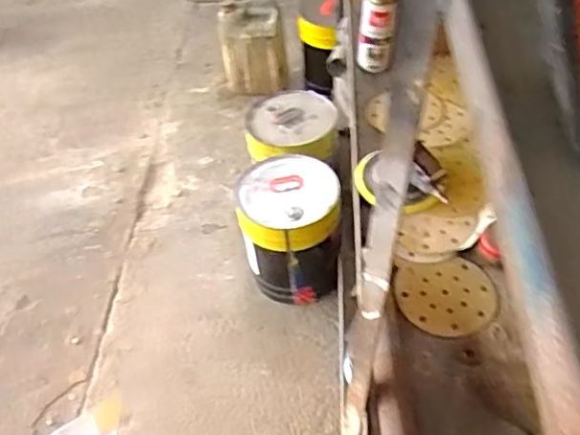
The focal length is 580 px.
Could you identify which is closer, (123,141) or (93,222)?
(93,222)

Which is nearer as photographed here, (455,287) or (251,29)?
(455,287)

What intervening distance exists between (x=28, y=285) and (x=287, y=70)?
4.146 feet

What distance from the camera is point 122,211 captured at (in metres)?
1.992

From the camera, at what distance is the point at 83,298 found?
1.726 metres

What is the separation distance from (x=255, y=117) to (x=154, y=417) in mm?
893

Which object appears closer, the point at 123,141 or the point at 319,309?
the point at 319,309

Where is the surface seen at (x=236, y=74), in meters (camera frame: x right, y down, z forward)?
(-0.224, -0.596, 2.424)

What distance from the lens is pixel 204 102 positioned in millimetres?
2391

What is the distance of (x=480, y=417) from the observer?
71.4cm

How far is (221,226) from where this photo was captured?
1.917m

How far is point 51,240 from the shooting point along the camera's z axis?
1.865m

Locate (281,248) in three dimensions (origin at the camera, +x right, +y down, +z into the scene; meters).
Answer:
(-0.022, 0.079, 1.478)

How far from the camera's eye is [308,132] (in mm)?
1663

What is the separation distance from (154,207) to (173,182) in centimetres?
12.2

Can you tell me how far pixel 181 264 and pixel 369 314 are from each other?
4.269ft

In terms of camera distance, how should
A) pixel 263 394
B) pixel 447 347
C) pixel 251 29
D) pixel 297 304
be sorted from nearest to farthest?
pixel 447 347
pixel 263 394
pixel 297 304
pixel 251 29

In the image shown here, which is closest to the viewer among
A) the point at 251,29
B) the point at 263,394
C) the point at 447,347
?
the point at 447,347

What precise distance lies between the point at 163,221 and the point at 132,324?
0.410 meters

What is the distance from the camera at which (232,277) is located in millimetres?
1760

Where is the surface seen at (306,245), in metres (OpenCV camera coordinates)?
(0.042, 0.073, 1.488)

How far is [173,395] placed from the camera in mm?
1537

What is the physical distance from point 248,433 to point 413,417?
821 mm
